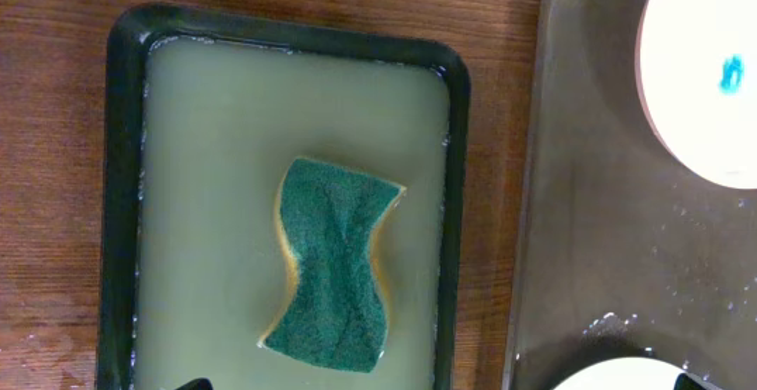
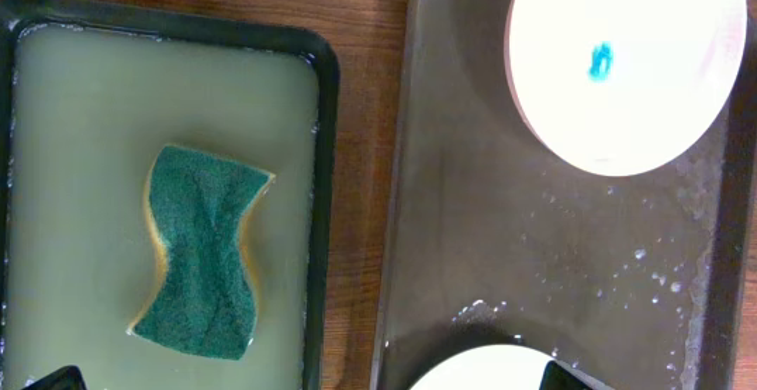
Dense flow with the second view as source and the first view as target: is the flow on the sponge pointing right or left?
right
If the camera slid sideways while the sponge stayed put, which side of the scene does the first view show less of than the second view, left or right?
right
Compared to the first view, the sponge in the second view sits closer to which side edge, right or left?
left
